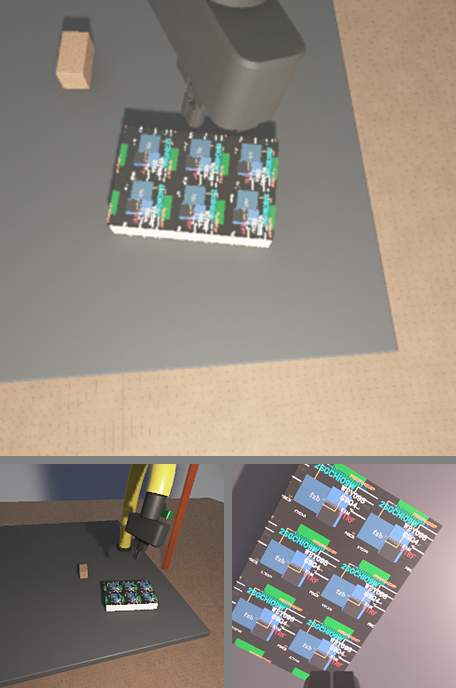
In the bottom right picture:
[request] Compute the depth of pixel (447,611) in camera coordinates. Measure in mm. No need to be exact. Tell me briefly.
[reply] Estimated at 346 mm.
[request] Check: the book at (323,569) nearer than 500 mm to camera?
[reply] Yes.
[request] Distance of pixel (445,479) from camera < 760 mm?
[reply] Yes.
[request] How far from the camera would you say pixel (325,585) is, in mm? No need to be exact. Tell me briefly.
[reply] 296 mm from the camera.
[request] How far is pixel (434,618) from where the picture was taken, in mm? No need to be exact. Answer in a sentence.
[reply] I'd estimate 348 mm.
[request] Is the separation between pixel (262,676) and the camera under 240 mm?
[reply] No.
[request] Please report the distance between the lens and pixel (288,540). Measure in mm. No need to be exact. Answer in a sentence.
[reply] I'd estimate 283 mm.
